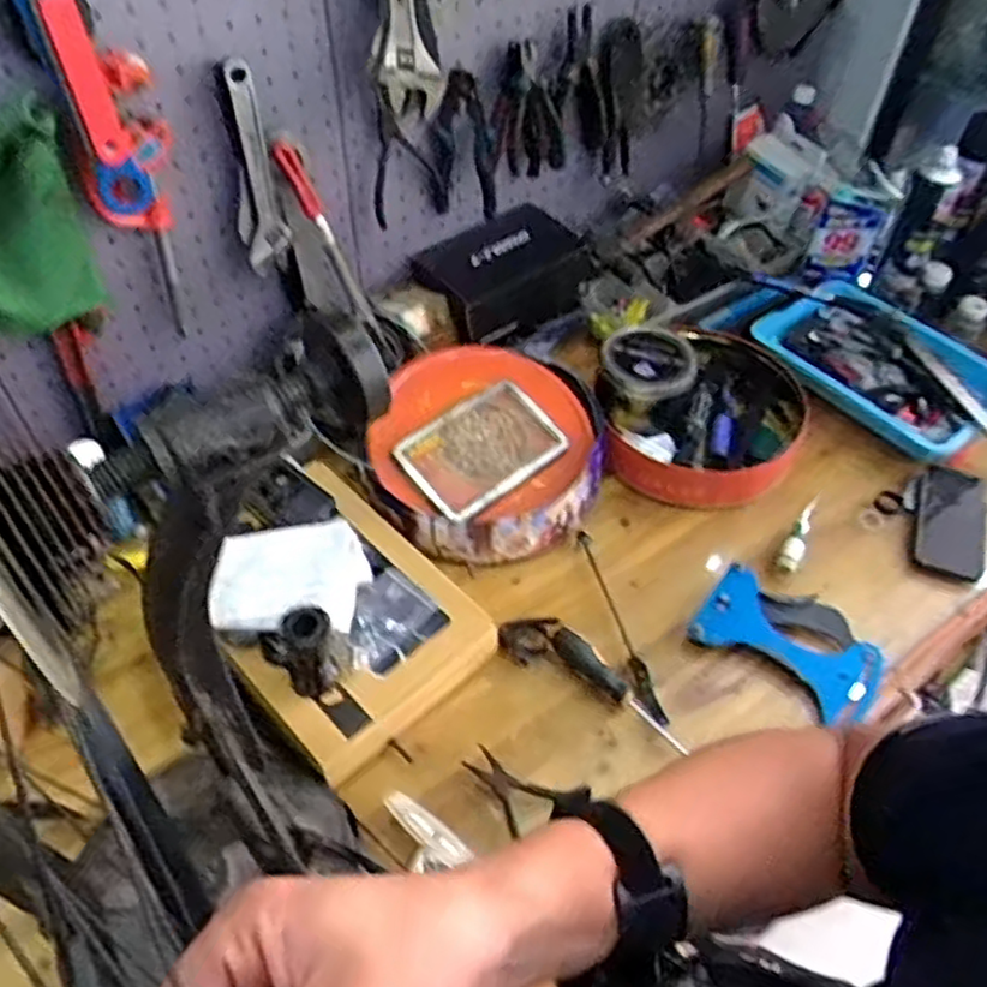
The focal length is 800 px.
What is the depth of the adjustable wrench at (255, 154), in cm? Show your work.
Edge pixels: (221, 62), (273, 265)
Real size across the line of sight: about 22.8 cm
Size in pixels = sqrt((273 - 221)^2 + (265 - 62)^2) = 210 px
Depth = focal length * real size / size in pixels = 800 * 22.8 / 210 = 86.9 cm
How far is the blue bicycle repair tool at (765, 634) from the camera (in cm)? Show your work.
Edge pixels: (710, 593), (877, 697)
Real size across the line of sight: about 21.5 cm
Size in pixels = sqrt((877 - 710)^2 + (697 - 593)^2) = 197 px
Depth = focal length * real size / size in pixels = 800 * 21.5 / 197 = 87.3 cm
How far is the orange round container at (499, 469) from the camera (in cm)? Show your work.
Edge pixels: (367, 456), (604, 456)
Real size across the line of sight: about 29.1 cm
Size in pixels = 604 - 367 = 237 px
Depth = focal length * real size / size in pixels = 800 * 29.1 / 237 = 98.2 cm
